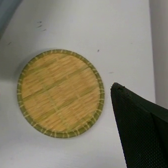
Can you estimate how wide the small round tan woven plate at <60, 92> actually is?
17.6 cm
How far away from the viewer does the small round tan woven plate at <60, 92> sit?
39.6 cm
